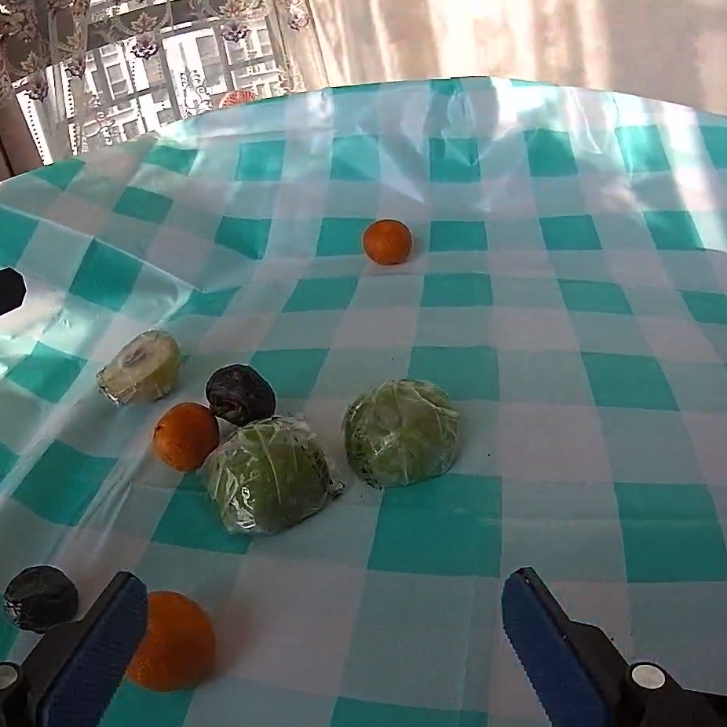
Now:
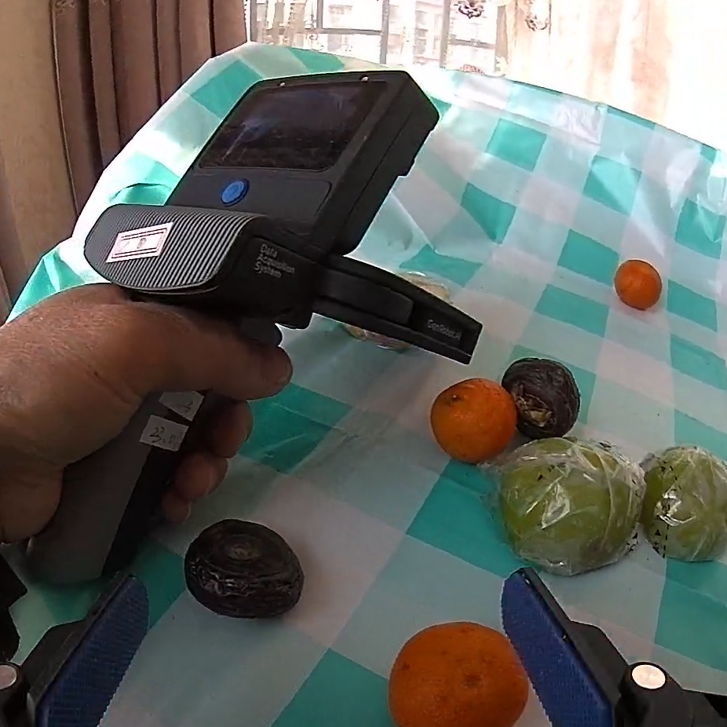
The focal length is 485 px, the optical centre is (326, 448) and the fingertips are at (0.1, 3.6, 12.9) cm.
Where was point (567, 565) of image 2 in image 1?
[258, 526]
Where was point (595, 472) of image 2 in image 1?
[253, 446]
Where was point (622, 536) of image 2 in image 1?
[302, 487]
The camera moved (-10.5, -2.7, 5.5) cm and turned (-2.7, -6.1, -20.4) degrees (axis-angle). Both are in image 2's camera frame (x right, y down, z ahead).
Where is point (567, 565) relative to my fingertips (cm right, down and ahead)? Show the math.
Match in image 1: (258, 526)
Lens distortion: too large to triangulate
Depth ~ 16.2 cm
Right of the camera ~ 9.0 cm
Down from the camera ~ 4.4 cm
From the fingertips = (right, down, depth) - fingertips = (9.0, 4.4, 16.2) - (0.1, 3.6, 12.9) = (8.9, 0.8, 3.3) cm
Between the fingers? no
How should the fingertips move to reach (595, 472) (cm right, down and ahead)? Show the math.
Match in image 1: (253, 446)
Lens distortion: too large to triangulate
Depth ~ 16.0 cm
Right of the camera ~ 10.0 cm
Down from the camera ~ 0.9 cm
From the fingertips = (right, down, depth) - fingertips = (10.0, 0.9, 16.0) - (0.1, 3.6, 12.9) = (9.9, -2.7, 3.1) cm
Between the fingers? no
